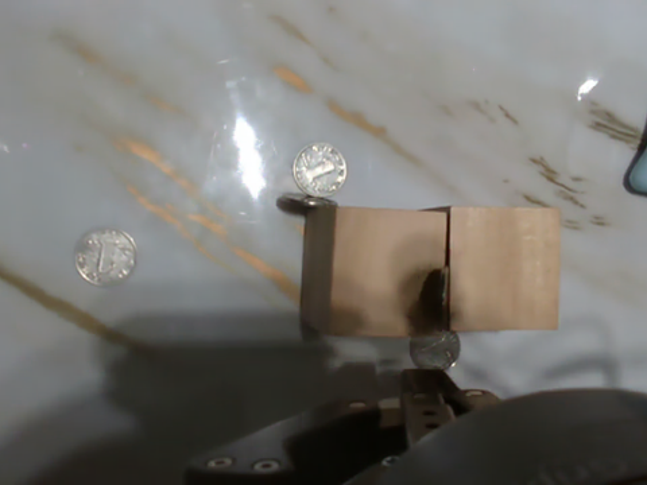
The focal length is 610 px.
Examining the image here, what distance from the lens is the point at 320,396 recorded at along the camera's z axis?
0.918ft

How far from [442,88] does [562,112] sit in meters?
0.064

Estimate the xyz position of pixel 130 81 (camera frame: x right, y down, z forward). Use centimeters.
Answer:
(-8.3, -6.9, 26.2)

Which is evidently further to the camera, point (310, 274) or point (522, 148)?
point (522, 148)

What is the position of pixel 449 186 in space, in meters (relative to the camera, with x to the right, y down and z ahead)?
(0.061, -0.027, 0.293)

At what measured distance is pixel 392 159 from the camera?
28.7 centimetres

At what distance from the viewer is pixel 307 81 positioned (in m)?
0.278

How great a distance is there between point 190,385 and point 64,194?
0.321ft

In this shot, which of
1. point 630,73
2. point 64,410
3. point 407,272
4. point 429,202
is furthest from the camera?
point 630,73

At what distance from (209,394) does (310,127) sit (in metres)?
0.128

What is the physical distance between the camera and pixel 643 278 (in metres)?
0.315

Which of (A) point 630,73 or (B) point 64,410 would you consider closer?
(B) point 64,410

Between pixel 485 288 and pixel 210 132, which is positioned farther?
pixel 210 132

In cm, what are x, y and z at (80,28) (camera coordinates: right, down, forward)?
(-10.2, -9.0, 25.8)

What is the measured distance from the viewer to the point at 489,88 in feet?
0.976

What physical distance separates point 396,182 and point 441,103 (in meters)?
0.044

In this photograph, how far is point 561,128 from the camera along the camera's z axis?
0.305 metres

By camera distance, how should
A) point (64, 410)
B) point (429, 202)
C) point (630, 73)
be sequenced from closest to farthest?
point (64, 410)
point (429, 202)
point (630, 73)

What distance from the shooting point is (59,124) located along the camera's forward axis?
0.256 m

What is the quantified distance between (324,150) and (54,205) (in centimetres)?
11.8

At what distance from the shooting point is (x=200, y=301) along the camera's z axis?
0.268 m

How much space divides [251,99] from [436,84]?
89 millimetres

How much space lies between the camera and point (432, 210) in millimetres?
254
